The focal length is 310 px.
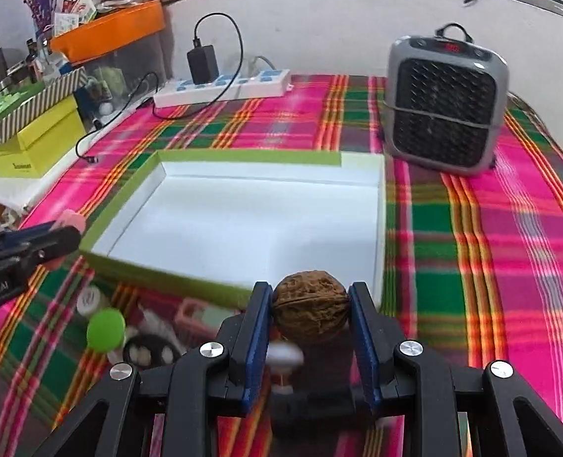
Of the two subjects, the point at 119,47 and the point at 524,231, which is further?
the point at 119,47

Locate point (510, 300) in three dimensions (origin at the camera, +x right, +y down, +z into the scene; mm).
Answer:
(164, 55, 171)

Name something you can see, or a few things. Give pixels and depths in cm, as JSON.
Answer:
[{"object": "grey fan heater", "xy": [446, 105], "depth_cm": 22.6}, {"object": "brown walnut", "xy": [310, 314], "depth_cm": 10.2}]

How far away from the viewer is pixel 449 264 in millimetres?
204

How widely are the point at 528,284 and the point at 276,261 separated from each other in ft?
0.658

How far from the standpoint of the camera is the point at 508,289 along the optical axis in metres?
0.178

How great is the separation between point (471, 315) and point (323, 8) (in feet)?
1.837

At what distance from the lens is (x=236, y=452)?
0.138 metres

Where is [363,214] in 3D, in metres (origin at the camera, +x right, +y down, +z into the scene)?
(0.068, -0.011, 0.248)

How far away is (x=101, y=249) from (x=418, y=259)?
272 mm

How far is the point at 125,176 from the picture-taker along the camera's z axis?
35.2cm

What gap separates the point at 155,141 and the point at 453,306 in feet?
1.378

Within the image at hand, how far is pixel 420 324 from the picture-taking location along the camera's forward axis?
177 millimetres

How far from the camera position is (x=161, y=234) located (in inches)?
10.54

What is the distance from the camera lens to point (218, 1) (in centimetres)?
50.7

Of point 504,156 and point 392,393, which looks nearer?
point 392,393

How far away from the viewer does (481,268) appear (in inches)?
7.68
